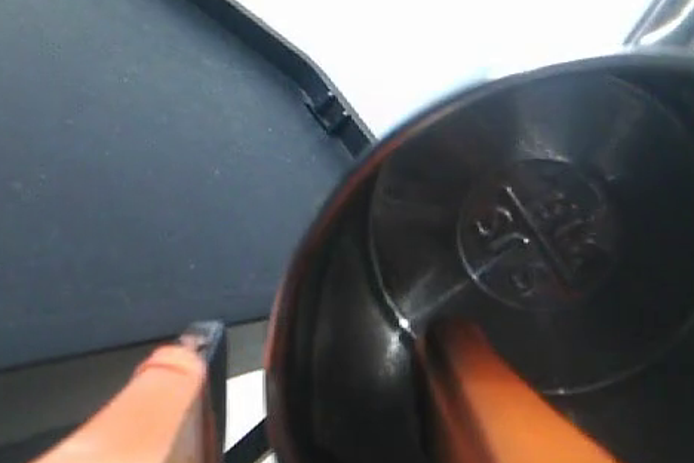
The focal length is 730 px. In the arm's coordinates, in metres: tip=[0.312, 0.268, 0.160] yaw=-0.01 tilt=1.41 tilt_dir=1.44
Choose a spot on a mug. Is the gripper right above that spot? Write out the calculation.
Mug: pixel (543, 226)
Where the gripper would land: (329, 375)
Offset right in the image ~ 0.020 m
Offset up in the image ~ 0.020 m
Image right, in the arm's axes = (cos(yaw), sin(yaw)) = (cos(-0.01), sin(-0.01)) = (1.000, -0.010)
Image up, in the arm's axes = (-sin(yaw), cos(yaw)) = (0.010, 1.000)
Move = offset right * image right + offset up * image up = 0.020 * (1.000, -0.010) + 0.020 * (0.010, 1.000) = (0.020, 0.020) m
Goal = tip + move = (0.312, 0.268) + (0.020, 0.020) = (0.332, 0.288) m
Length of the move = sqrt(0.020**2 + 0.020**2) = 0.028 m
Lined up (within 0.02 m)? 0.028 >= 0.02, so no
